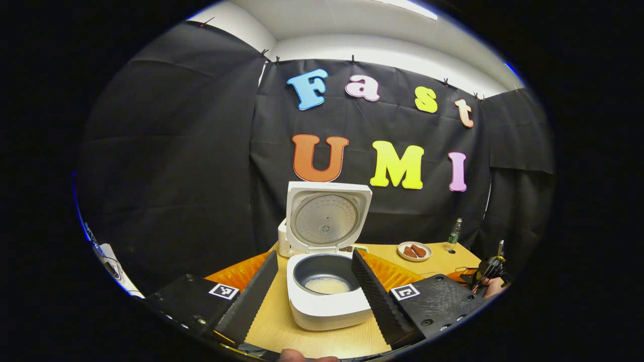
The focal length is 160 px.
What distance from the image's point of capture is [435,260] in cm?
52.9

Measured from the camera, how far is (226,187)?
707 millimetres

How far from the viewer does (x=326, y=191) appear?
1.275ft

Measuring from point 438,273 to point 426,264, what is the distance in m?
0.093

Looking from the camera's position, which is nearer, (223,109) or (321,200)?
(321,200)

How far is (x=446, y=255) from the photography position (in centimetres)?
54.9

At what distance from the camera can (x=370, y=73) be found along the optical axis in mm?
761

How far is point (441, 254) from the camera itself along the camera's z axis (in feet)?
1.886

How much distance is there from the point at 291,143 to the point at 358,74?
0.671 m

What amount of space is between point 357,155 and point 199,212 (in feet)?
2.850

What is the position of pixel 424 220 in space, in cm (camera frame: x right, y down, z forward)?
(64.0, 25.8, 81.9)

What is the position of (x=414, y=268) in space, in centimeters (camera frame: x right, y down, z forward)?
(39.7, 40.7, 50.5)

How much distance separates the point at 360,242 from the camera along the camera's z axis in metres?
0.850

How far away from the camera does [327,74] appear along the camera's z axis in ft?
2.565

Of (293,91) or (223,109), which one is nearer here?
(223,109)

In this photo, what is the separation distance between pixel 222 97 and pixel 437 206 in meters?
1.398

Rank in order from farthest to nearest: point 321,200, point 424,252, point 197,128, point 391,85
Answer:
point 391,85 → point 424,252 → point 197,128 → point 321,200
